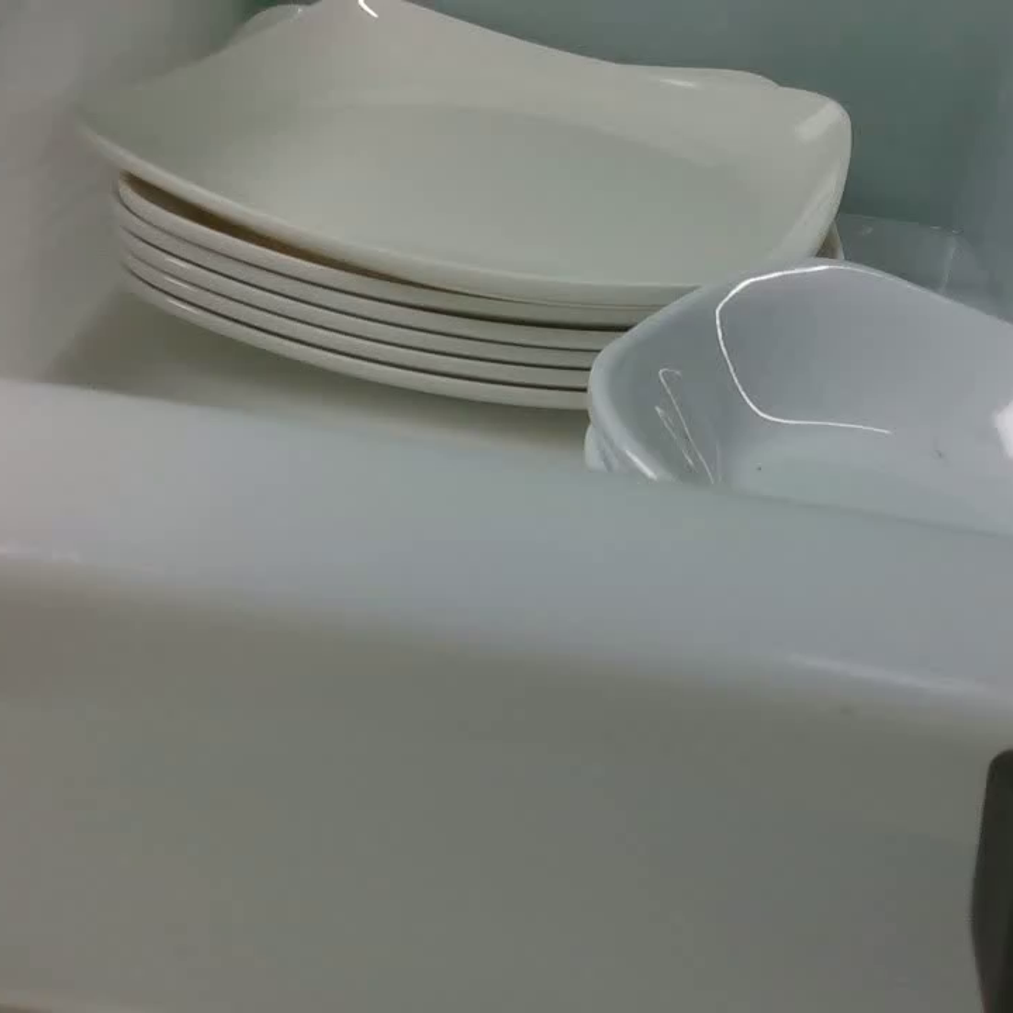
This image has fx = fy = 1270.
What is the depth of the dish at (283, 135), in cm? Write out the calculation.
Physical size: about 24.2 cm
Opposite edges: (146, 81), (822, 236)
Size in the image = sqrt((822 - 146)^2 + (236 - 81)^2) = 694 px
Distance from the camera = focal length * physical size / size in the image = 1270 * 24.2 / 694 = 44.3 cm
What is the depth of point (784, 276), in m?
0.297
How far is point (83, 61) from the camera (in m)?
0.418
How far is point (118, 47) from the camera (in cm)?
44.2
